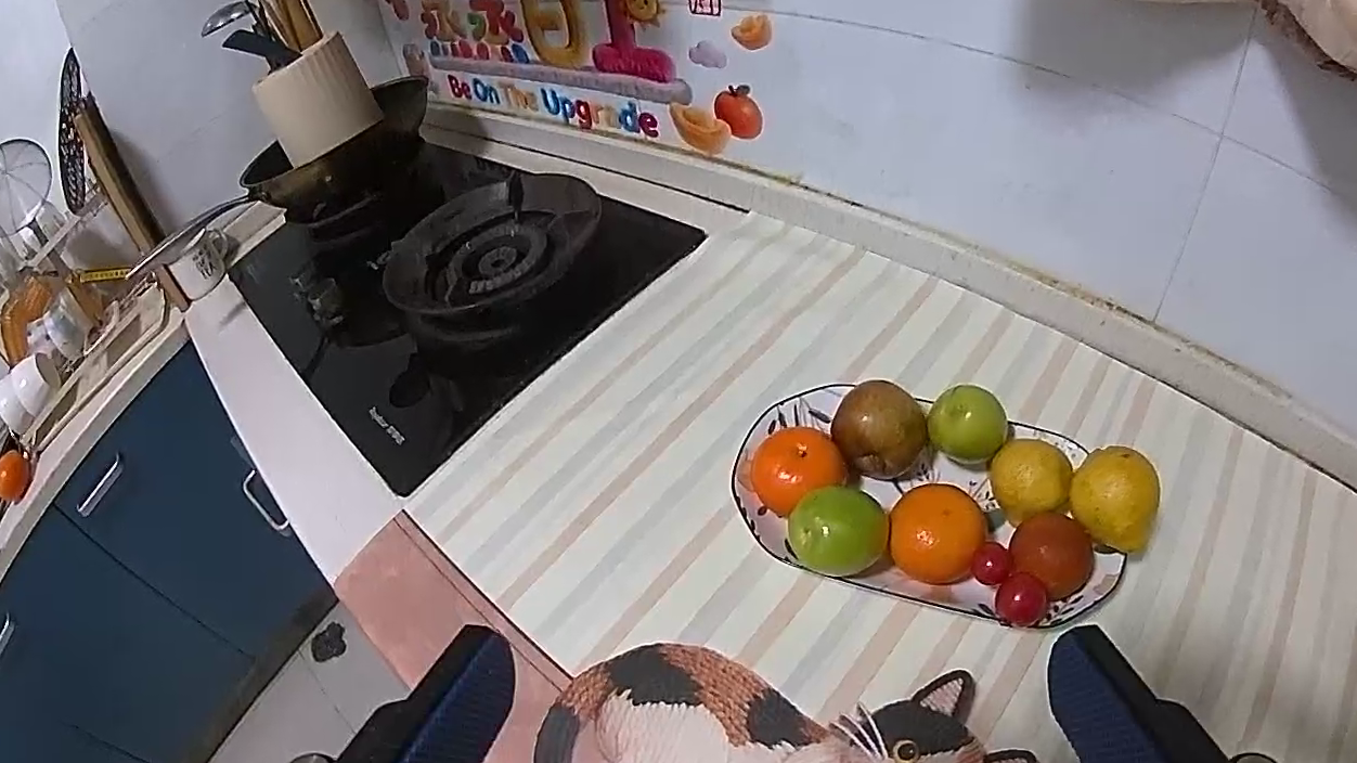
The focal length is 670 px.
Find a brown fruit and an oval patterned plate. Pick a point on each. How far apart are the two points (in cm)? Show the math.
Brown fruit: pixel (878, 427), depth ≈ 42.9 cm
Oval patterned plate: pixel (812, 408), depth ≈ 49.7 cm
Gap across the image ≈ 4.2 cm
Depth gap = 49.7 - 42.9 = 6.8 cm
Total distance = sqrt(gap across the image^2 + depth gap^2) = sqrt(4.2^2 + 6.8^2) = 8.0 cm
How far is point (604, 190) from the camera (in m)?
0.757
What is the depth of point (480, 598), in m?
0.434
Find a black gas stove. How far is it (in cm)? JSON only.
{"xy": [426, 299], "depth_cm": 60.3}
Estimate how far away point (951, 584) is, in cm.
40.4
